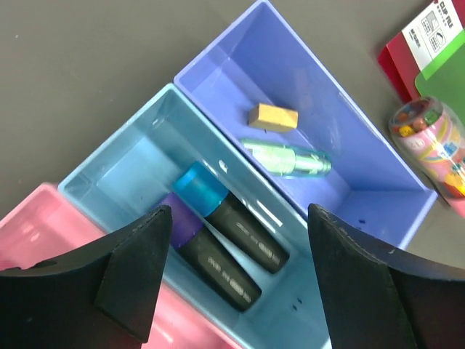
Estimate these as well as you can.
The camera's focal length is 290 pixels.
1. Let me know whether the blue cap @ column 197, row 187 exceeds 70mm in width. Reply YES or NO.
NO
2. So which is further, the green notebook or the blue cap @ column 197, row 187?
the green notebook
